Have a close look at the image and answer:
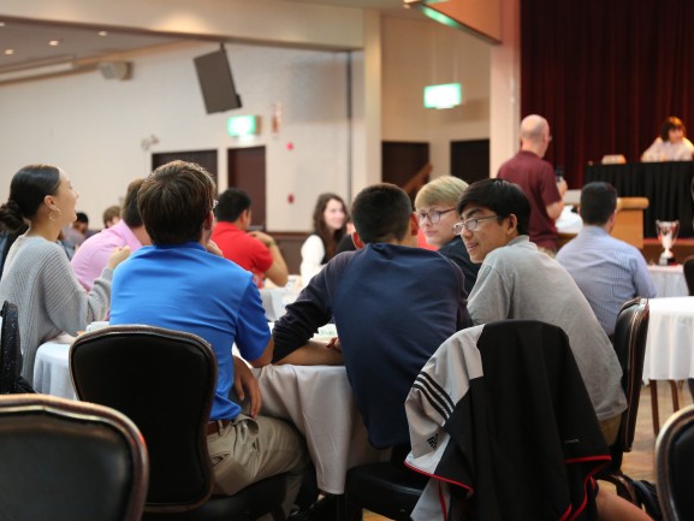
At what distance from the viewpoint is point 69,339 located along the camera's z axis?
3.65 m

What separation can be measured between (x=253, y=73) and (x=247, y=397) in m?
12.6

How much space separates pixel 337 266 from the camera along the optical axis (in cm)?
301

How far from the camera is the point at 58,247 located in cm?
359

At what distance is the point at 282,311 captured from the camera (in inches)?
211

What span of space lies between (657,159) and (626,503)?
805 centimetres

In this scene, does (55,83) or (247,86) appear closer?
(247,86)

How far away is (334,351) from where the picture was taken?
3117 millimetres

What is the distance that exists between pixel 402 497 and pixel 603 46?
10872 mm

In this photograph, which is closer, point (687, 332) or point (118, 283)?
point (118, 283)

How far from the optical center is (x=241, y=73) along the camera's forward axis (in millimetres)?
15324

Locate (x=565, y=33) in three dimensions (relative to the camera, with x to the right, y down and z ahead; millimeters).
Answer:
(2625, -2726, 12633)

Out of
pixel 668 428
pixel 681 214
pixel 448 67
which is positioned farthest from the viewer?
pixel 448 67

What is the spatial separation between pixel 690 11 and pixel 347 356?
34.5 ft

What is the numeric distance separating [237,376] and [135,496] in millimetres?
1469

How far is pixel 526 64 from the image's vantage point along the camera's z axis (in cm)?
1217

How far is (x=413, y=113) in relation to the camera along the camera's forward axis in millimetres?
14432

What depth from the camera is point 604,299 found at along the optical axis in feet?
15.2

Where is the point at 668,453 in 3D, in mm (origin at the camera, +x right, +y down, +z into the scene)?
(431, 258, 1414)

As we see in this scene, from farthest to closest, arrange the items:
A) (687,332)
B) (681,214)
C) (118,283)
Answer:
(681,214) > (687,332) > (118,283)

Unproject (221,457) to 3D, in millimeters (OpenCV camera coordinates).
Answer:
(-321, 506, 2698)

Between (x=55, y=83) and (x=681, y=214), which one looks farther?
(x=55, y=83)

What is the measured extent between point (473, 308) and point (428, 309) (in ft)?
1.31
